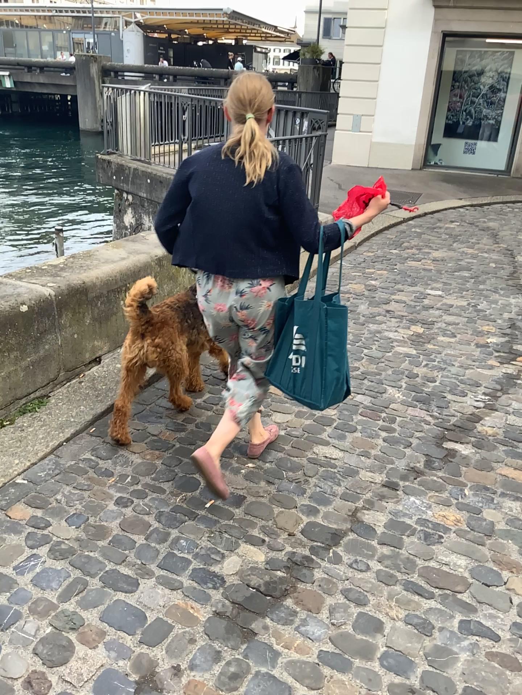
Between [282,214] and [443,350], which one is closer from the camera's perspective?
[282,214]

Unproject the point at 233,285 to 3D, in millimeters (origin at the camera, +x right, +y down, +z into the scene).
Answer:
(-92, -193, 2029)

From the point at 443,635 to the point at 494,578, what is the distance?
0.31 m

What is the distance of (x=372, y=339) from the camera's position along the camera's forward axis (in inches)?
148

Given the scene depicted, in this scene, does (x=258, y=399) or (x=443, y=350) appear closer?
(x=258, y=399)

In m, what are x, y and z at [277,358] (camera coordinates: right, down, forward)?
(0.06, 0.07, 2.13)

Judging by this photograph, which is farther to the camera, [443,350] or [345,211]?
[443,350]

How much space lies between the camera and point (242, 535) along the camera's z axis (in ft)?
6.89

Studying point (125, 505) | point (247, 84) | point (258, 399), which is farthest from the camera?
point (258, 399)

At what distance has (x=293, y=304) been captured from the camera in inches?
79.2

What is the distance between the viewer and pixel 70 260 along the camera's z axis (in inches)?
124

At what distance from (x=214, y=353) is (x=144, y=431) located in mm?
653

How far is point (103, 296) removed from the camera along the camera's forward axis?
127 inches

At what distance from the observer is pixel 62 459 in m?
2.53

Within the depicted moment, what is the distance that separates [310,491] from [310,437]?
38cm

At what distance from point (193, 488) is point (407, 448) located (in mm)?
981

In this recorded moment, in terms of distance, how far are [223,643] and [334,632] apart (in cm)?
33

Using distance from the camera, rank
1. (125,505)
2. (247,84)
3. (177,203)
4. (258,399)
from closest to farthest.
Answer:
(247,84) → (177,203) → (125,505) → (258,399)

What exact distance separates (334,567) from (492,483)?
837 millimetres

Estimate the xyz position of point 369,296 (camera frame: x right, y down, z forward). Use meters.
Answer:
(0.86, -0.35, 4.54)

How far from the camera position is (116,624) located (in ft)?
5.71

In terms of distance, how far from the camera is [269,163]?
1.90m

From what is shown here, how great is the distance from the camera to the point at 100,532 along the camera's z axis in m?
2.10
